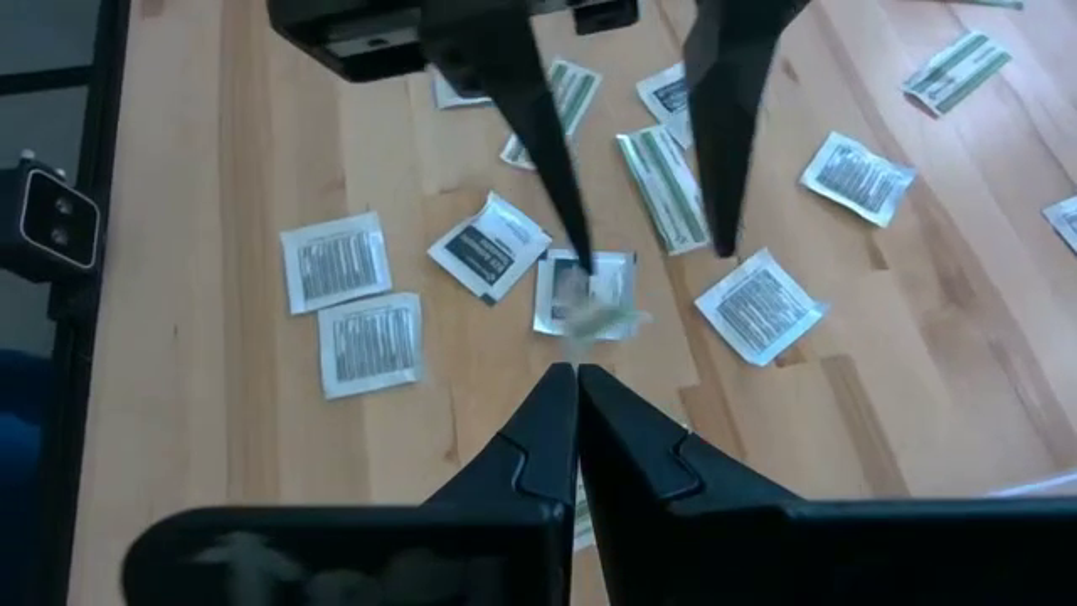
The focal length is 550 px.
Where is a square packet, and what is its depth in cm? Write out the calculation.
Position in the image: (492, 246)
Edges: (459, 280), (521, 211)
Span in pixels = sqrt((521 - 459)**2 + (280 - 211)**2) = 93 px
Real span ~ 5.6 cm
Depth = focal length * real span / span in pixels = 550 * 5.6 / 93 = 33.1 cm
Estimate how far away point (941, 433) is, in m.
0.284
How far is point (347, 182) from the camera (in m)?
0.334
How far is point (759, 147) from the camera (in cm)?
35.0
